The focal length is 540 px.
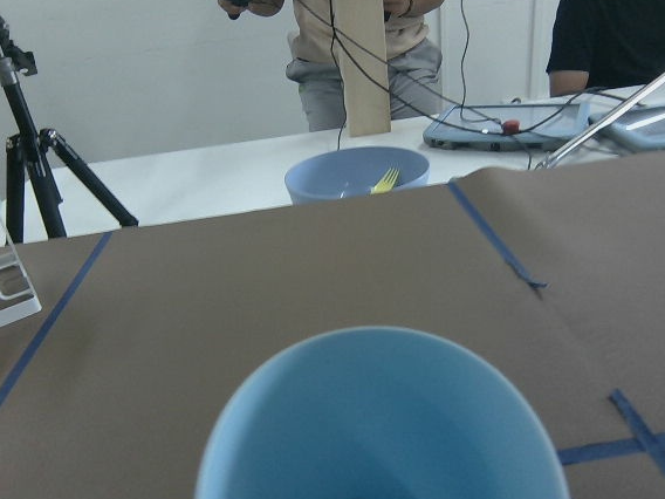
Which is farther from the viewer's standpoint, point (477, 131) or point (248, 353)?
point (477, 131)

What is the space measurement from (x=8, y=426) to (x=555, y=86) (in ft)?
4.934

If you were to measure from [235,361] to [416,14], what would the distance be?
1.349m

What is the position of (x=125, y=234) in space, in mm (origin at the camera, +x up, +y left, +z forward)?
(16, 232, 614)

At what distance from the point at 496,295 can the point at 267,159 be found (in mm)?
786

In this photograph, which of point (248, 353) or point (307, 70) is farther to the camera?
point (307, 70)

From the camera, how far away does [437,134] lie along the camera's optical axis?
1065 mm

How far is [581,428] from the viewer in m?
0.301

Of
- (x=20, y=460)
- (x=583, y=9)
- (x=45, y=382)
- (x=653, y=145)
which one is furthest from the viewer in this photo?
(x=583, y=9)

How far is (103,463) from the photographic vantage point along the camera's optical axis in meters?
0.320

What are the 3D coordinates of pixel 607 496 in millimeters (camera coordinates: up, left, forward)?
(-121, -135, 263)

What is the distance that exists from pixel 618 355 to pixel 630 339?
0.068 ft

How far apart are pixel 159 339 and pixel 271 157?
2.508 feet

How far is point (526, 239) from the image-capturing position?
49.8 centimetres

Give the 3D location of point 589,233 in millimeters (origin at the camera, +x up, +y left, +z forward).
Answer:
(14, -234, 494)

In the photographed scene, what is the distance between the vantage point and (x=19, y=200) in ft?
2.603

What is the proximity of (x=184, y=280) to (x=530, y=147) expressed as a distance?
714 millimetres

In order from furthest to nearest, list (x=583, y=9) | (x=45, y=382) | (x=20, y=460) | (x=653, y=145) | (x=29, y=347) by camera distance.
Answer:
(x=583, y=9)
(x=653, y=145)
(x=29, y=347)
(x=45, y=382)
(x=20, y=460)

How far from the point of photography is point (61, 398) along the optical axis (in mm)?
377

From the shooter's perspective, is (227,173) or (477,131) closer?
(477,131)

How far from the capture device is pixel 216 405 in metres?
0.353

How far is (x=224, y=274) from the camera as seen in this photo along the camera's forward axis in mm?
507

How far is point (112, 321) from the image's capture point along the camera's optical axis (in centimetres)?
45.7
